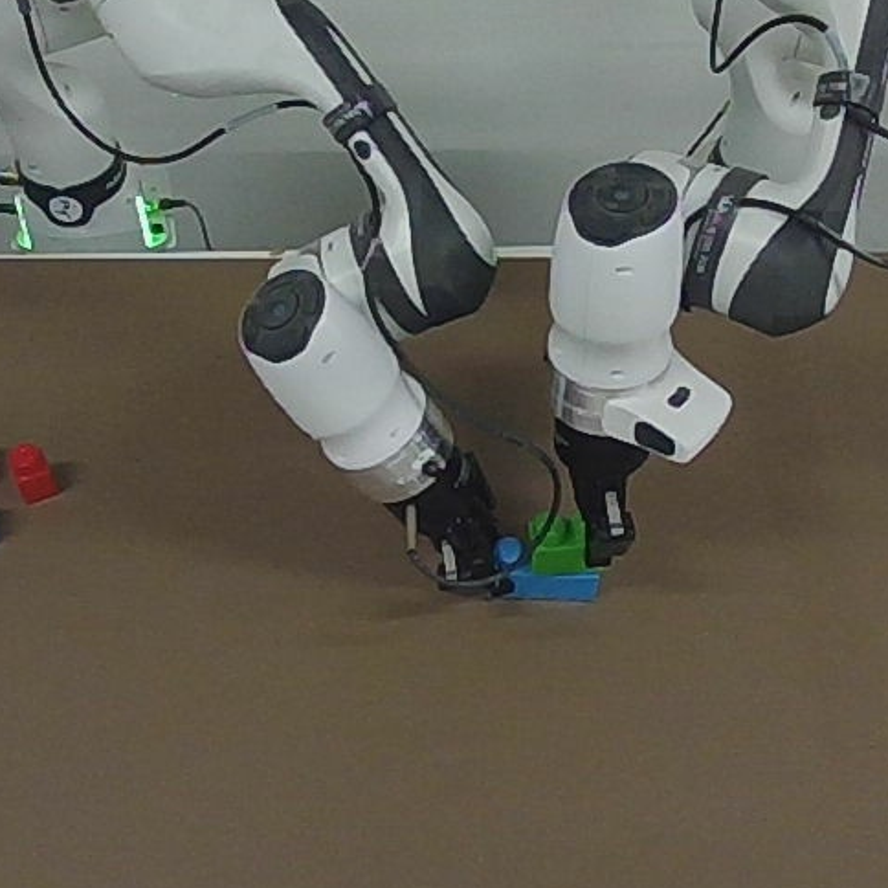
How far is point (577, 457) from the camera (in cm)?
84.5
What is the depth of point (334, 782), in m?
0.898
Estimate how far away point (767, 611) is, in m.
0.994
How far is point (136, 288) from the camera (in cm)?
120.7
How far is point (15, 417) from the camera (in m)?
1.102
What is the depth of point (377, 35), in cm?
173.4
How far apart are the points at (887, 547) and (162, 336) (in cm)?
74.0
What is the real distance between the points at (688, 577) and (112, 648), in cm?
51.0
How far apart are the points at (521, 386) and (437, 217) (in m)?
0.366
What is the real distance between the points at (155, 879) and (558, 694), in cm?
35.1
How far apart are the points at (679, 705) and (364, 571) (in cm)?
29.6
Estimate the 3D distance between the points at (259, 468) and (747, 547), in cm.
46.1
